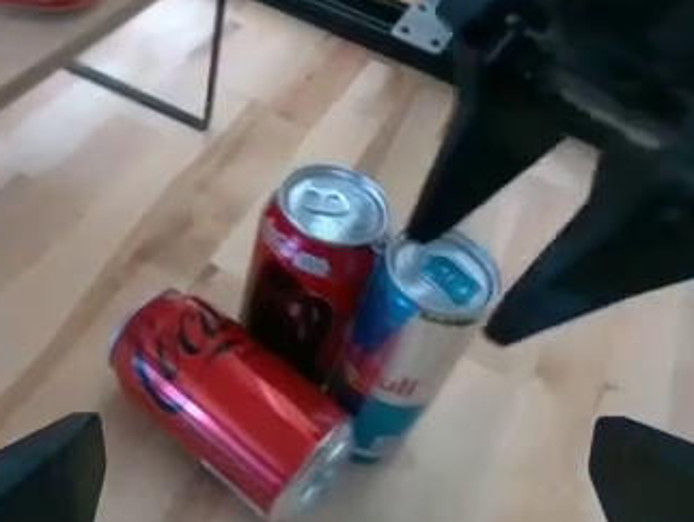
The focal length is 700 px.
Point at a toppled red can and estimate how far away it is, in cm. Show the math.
Location: (233, 404)
Edge pixels: (132, 315), (324, 482)
Span in pixels = √((324 − 132)² + (482 − 315)²) = 254 px
Actual span ≈ 12.5 cm
Depth = focal length × actual span ÷ span in pixels = 700 × 12.5 ÷ 254 = 34.4 cm
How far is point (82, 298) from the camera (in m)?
0.419
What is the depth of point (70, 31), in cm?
33.3
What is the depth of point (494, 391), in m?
0.436
